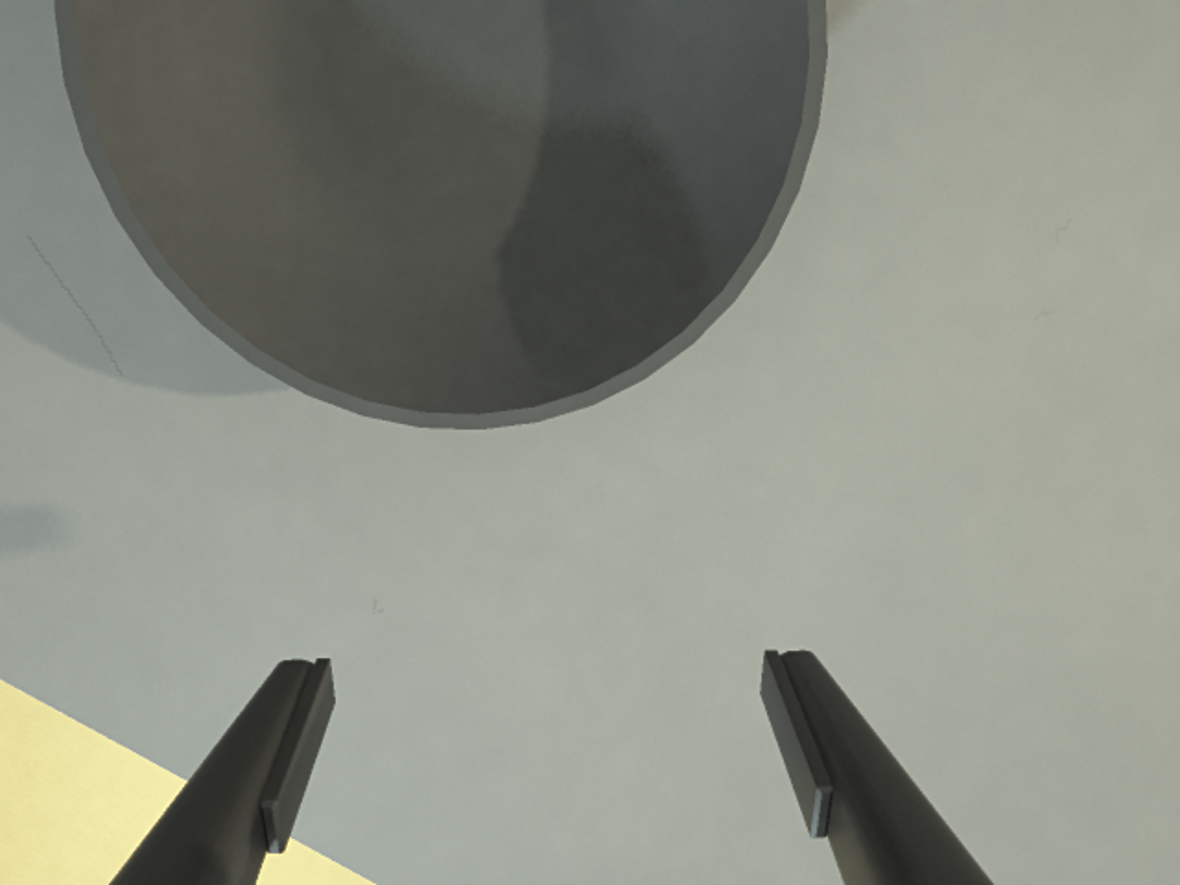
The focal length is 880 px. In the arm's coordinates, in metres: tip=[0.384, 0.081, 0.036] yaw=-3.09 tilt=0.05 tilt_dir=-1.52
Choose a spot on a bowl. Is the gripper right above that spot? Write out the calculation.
Bowl: at (450, 183)
Where the gripper would land: (548, 482)
Error right in the image ≈ -0.019 m
Error up in the image ≈ 0.064 m
Image right, in the arm's axes = (cos(yaw), sin(yaw)) = (cos(-3.09), sin(-3.09)) = (-0.999, -0.052)
Image up, in the arm's axes = (-sin(yaw), cos(yaw)) = (0.052, -0.999)
Move = error right * image right + error up * image up = -0.019 * (-0.999, -0.052) + 0.064 * (0.052, -0.999) = (0.022, -0.063) m
Goal = tip + move = (0.384, 0.081) + (0.022, -0.063) = (0.406, 0.018) m
Distance to move = sqrt(0.022^2 + (-0.063)^2) = 0.067 m
Lined up (within 0.02 m)? 0.067 >= 0.02, so no
